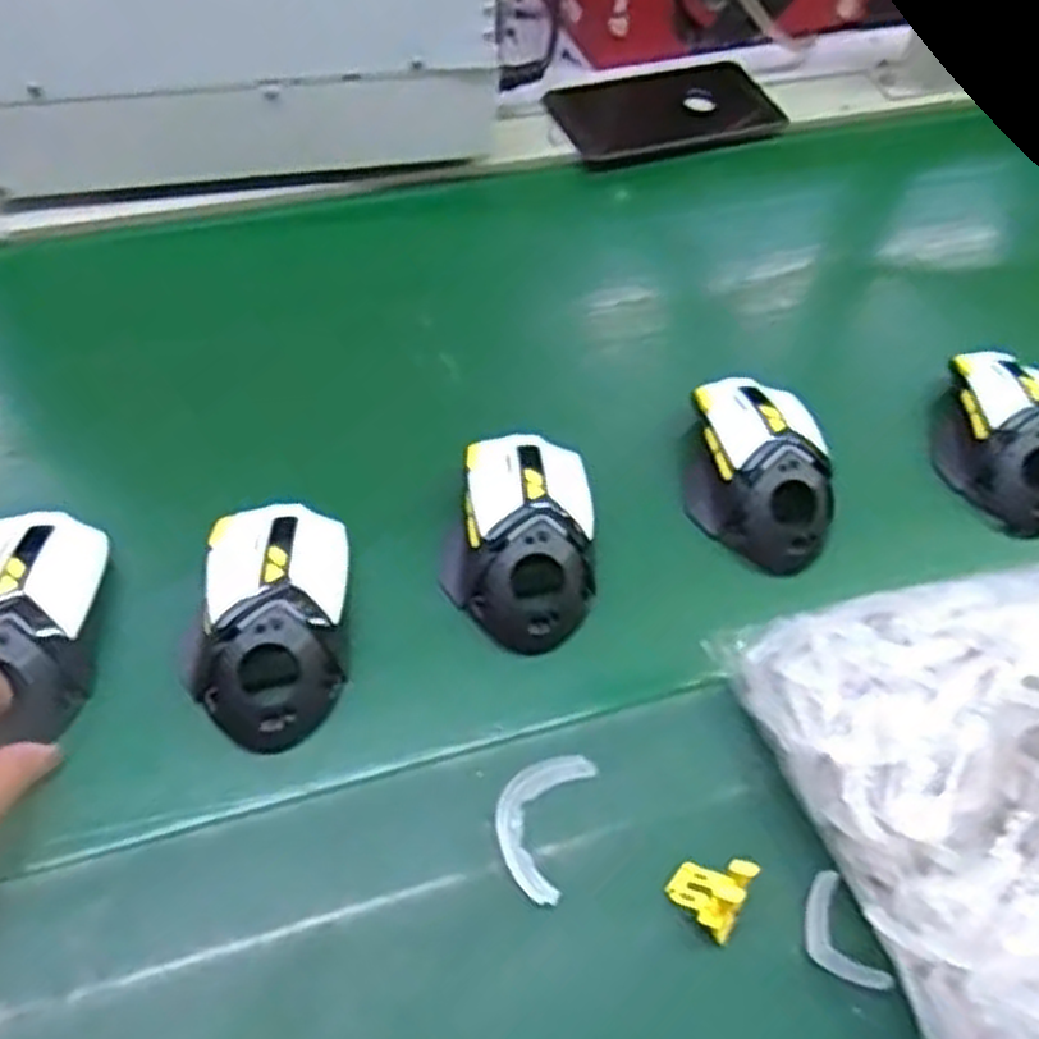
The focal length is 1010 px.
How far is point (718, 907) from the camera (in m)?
0.39
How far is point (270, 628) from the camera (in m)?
0.45
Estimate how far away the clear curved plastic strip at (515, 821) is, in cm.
42.8
